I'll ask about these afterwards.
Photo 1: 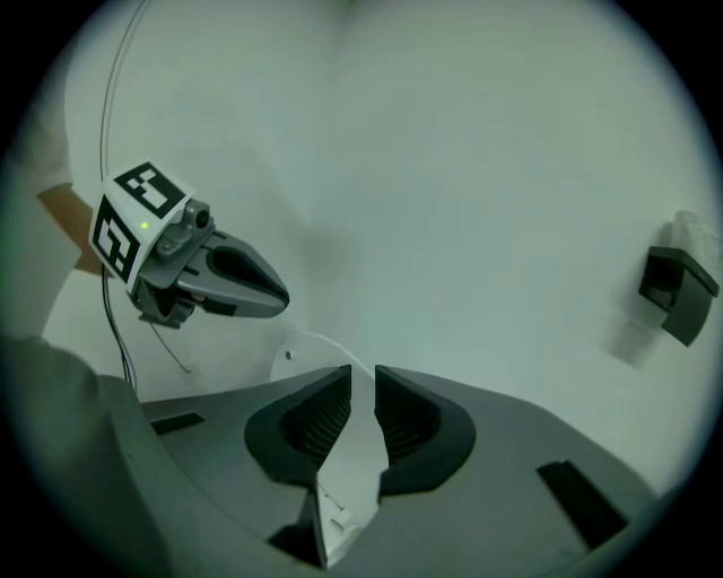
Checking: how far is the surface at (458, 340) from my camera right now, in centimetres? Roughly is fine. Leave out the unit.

40

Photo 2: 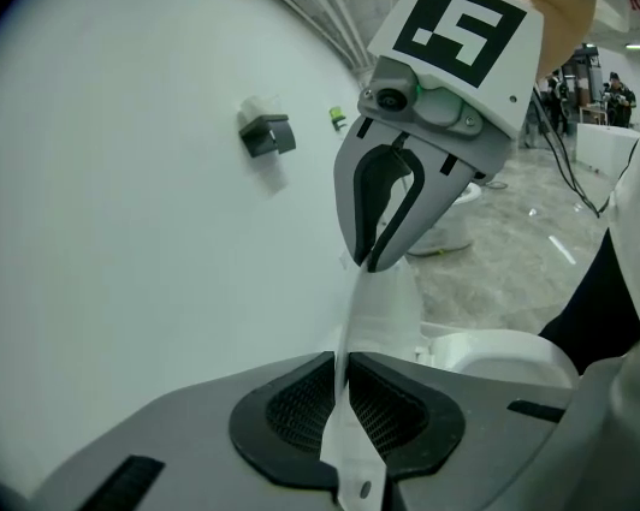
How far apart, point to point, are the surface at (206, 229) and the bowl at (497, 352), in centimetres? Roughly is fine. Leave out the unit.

78

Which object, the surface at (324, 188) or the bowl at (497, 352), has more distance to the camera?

surface at (324, 188)

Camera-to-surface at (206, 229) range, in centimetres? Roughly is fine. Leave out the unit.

40

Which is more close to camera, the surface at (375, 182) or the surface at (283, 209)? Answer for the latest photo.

surface at (375, 182)

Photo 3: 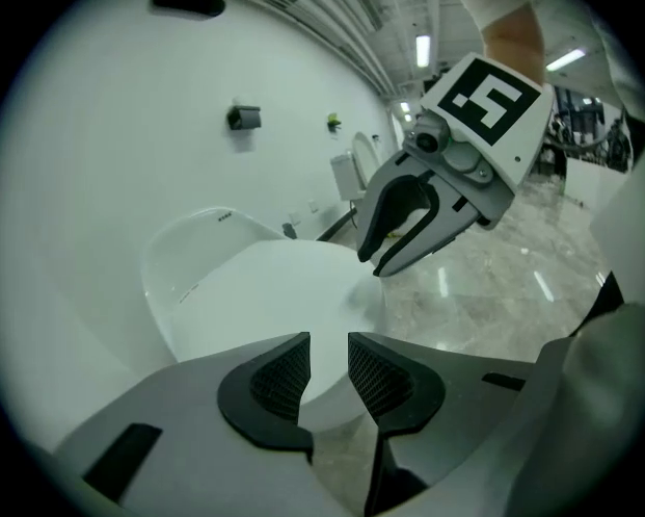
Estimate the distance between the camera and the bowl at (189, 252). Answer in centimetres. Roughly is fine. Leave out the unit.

37

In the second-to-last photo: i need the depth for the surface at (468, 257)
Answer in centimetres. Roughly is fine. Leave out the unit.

102

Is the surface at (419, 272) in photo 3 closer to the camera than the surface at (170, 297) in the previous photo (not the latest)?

no

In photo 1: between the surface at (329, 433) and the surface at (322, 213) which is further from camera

surface at (322, 213)

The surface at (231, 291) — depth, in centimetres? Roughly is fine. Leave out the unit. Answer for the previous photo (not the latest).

43

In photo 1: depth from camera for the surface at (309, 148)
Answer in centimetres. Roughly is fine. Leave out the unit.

56

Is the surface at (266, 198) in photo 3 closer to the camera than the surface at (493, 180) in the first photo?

no

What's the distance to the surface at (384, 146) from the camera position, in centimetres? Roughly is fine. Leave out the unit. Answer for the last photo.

326

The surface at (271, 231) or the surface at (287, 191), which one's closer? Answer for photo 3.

surface at (271, 231)

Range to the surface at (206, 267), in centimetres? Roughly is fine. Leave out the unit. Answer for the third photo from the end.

12

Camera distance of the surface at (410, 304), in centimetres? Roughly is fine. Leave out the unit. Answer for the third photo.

63

